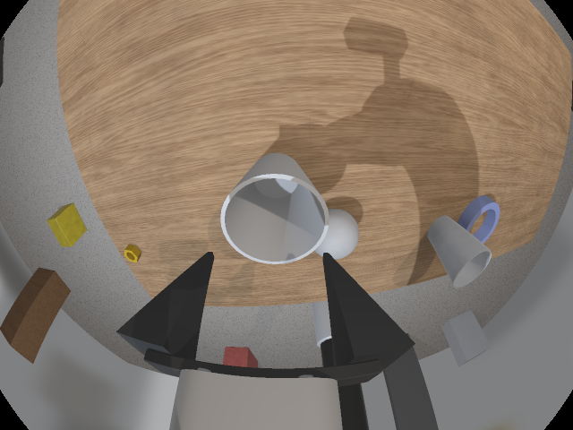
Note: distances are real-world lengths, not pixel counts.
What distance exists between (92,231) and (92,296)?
1.252 meters

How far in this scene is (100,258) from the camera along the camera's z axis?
3.864 feet

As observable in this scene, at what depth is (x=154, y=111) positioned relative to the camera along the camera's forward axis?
17.2 centimetres

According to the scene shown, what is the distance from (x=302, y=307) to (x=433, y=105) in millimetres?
1519

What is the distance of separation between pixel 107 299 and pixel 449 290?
354.3 cm

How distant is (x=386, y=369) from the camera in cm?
166.9

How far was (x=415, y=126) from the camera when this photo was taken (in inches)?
7.44

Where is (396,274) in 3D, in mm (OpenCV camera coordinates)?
(191, 104, 320)

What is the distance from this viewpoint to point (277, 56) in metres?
0.154

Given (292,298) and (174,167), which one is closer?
(174,167)

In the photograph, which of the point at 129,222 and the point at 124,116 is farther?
the point at 129,222

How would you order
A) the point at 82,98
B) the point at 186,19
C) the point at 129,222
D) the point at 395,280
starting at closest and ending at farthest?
1. the point at 186,19
2. the point at 82,98
3. the point at 129,222
4. the point at 395,280

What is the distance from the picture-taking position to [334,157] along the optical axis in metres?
0.210

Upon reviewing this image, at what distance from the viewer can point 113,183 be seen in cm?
21.2

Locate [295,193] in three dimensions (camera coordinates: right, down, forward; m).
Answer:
(0.009, -0.023, 0.221)

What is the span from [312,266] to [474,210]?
0.904 feet

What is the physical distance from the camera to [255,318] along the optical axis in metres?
1.530
